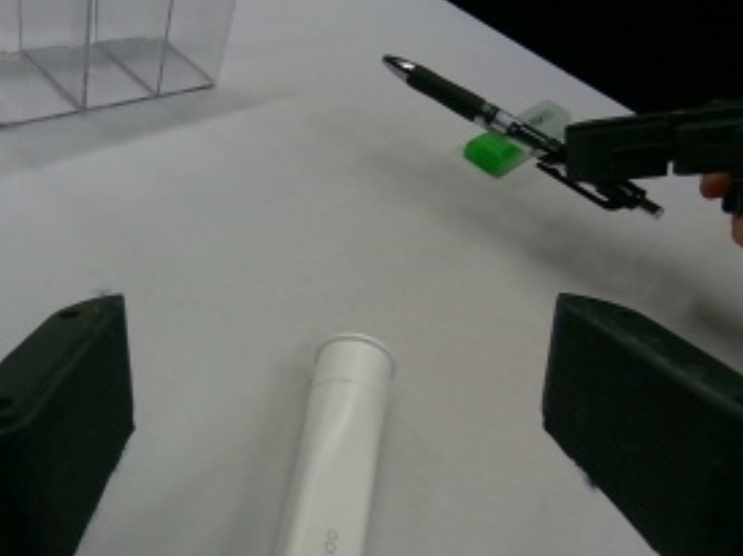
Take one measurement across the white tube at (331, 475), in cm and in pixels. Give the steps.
Actual span ~ 2.1 cm
Edge pixels: (296, 470), (374, 482)
Apparent span = sqrt((374 - 296)**2 + (482 - 470)**2) = 79 px
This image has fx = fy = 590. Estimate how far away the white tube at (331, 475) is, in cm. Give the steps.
Depth = focal length * actual span / apparent span = 590 * 2.1 / 79 = 15.7 cm
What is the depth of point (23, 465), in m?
0.064
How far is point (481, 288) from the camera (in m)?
0.263
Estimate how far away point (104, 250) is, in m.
0.214
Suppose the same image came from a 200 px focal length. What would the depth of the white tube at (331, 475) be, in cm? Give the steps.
Depth = focal length * actual span / apparent span = 200 * 2.1 / 79 = 5.3 cm
